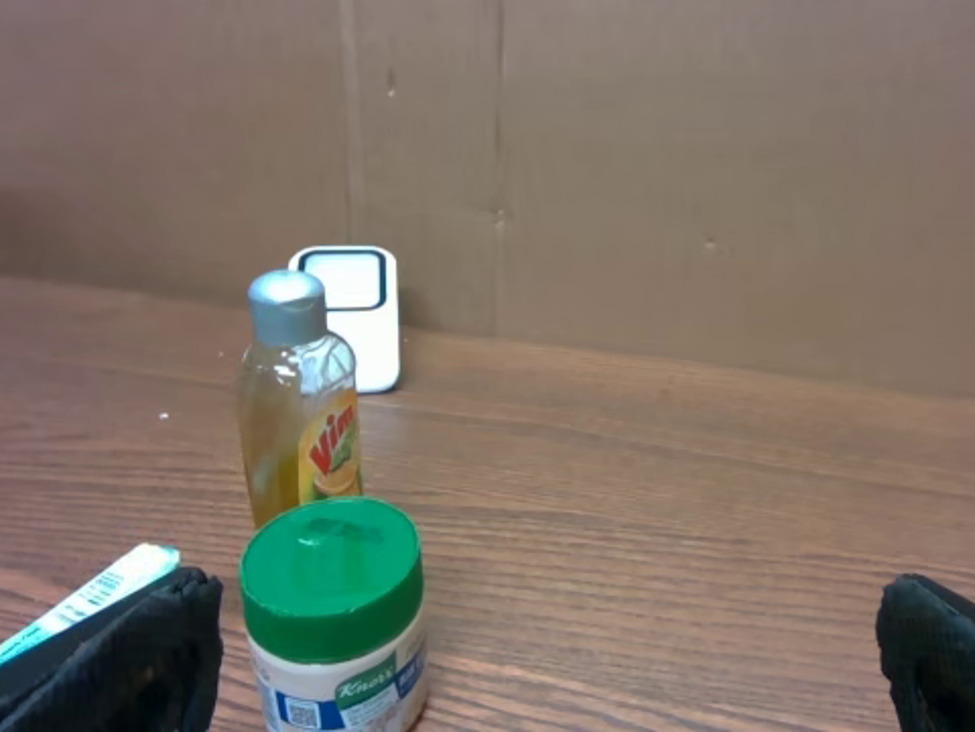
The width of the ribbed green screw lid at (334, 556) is 62 mm.
